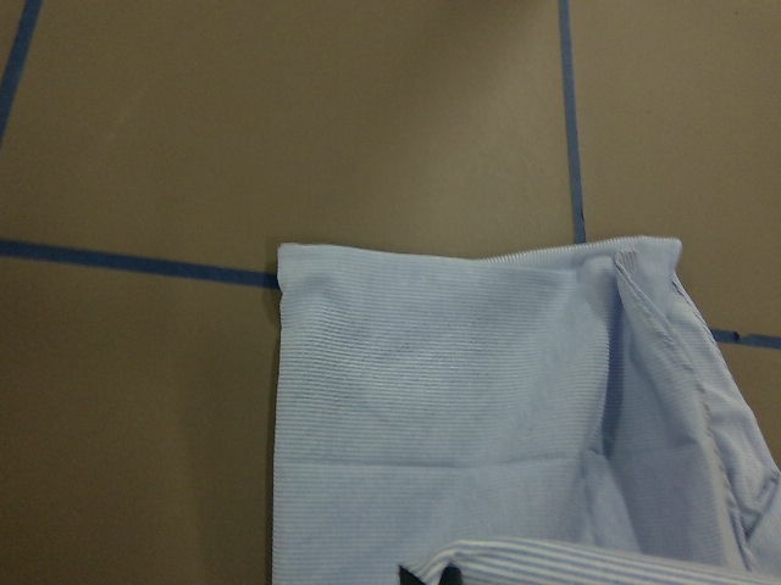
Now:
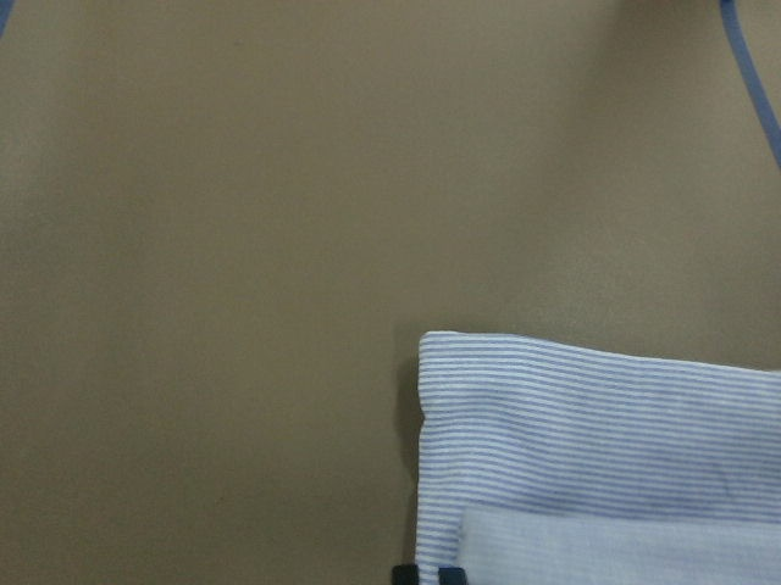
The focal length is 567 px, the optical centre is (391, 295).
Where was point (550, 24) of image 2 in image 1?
out of view
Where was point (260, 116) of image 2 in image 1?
out of view
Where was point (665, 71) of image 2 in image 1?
out of view
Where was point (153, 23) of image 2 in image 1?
out of view
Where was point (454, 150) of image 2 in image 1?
out of view
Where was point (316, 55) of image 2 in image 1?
out of view
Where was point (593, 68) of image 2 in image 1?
out of view
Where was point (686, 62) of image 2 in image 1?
out of view
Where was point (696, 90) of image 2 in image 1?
out of view
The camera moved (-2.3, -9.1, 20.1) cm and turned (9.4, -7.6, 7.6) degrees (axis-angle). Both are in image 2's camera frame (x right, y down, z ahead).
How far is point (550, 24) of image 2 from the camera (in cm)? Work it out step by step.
Match in image 1: out of view, so can't triangulate
Estimated depth ≈ 31.4 cm
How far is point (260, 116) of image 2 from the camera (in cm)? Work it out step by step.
Match in image 1: out of view, so can't triangulate
Estimated depth ≈ 27.0 cm
